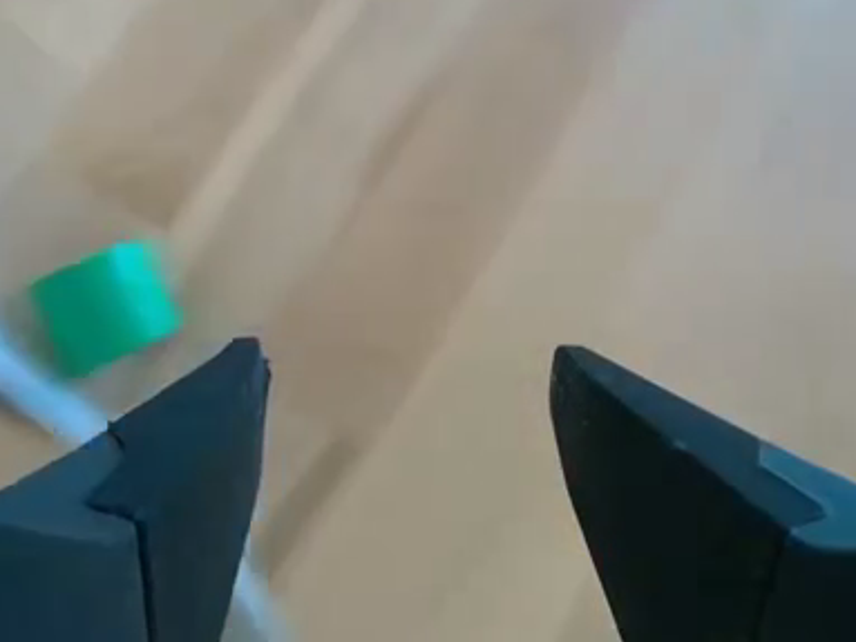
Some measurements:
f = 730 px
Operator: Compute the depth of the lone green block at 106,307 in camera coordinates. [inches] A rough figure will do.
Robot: about 8 in
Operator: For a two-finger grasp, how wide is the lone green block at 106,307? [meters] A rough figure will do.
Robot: about 0.04 m
